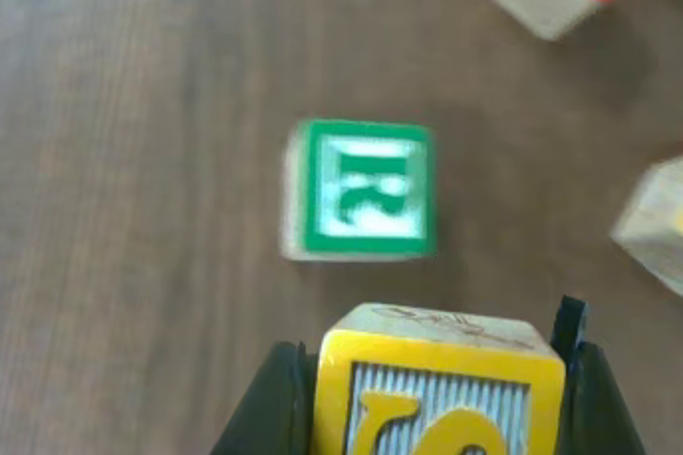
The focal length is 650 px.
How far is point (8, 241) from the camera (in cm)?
15.2
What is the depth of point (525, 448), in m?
0.07
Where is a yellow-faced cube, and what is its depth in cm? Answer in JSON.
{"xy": [437, 380], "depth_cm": 7.5}
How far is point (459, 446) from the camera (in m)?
0.07
